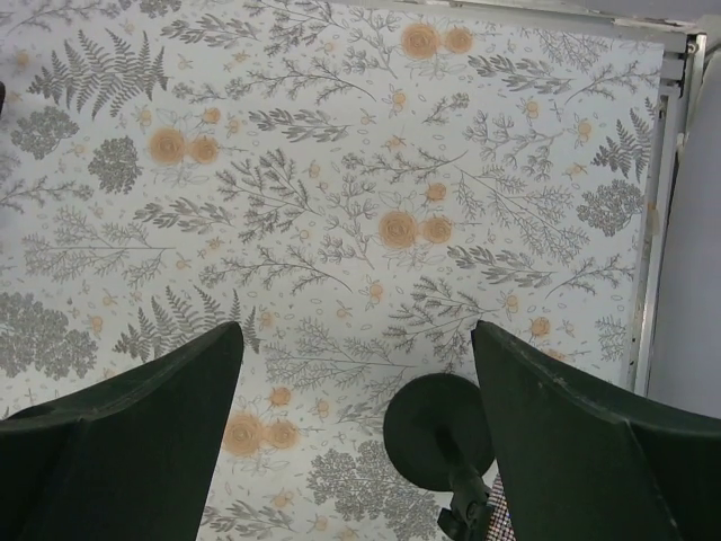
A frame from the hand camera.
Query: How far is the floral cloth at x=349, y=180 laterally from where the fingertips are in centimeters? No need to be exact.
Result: left: 1 cm
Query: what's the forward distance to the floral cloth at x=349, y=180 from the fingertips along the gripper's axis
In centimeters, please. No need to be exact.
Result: 29 cm
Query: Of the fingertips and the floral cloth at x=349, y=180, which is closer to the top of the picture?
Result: the floral cloth at x=349, y=180
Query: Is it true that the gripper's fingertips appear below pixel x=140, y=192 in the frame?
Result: yes
